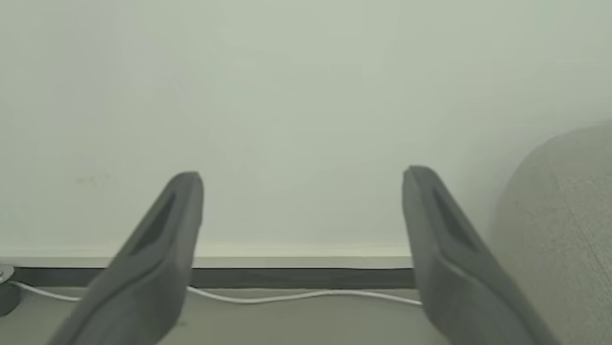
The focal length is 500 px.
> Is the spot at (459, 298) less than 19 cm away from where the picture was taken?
yes
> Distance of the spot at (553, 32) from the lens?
about 53.4 cm
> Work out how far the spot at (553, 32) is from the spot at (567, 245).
about 28.8 cm
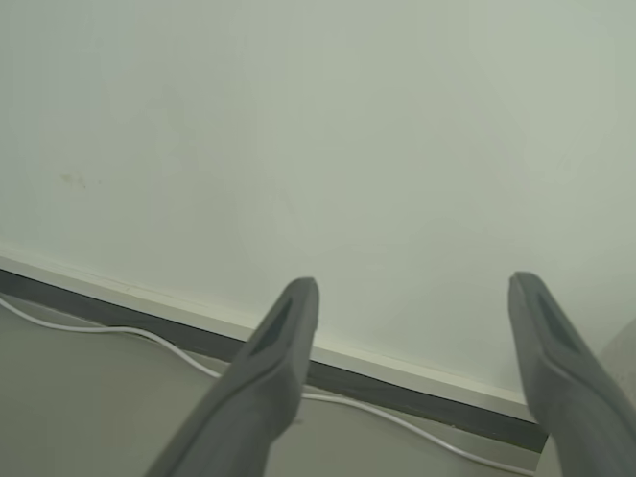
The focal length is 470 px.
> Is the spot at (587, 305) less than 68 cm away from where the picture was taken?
yes
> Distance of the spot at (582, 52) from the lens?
about 31.3 cm
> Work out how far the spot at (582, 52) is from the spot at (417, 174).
about 16.2 cm
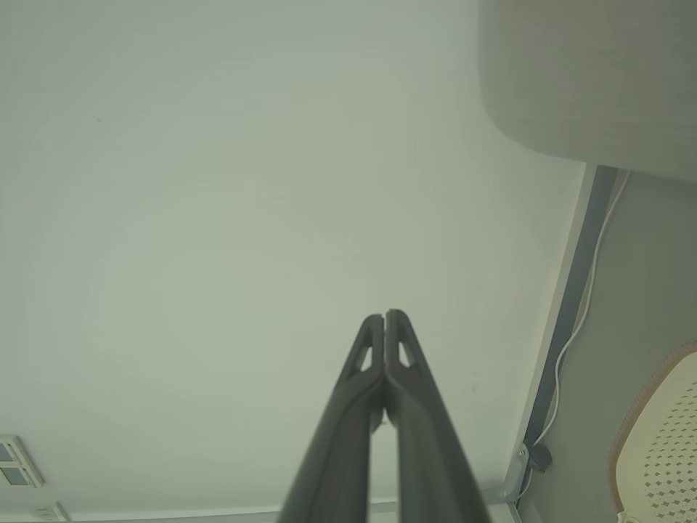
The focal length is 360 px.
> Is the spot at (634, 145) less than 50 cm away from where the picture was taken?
yes
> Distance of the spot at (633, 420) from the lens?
about 40.1 cm
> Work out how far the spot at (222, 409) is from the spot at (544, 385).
about 76.5 cm
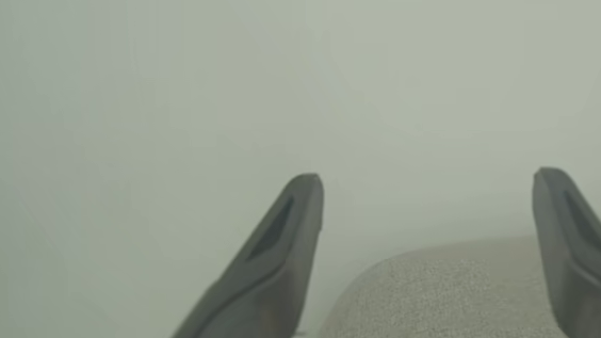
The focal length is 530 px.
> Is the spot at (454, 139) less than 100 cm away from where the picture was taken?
yes
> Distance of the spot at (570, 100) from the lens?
about 46.2 cm
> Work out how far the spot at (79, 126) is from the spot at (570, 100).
about 45.4 cm
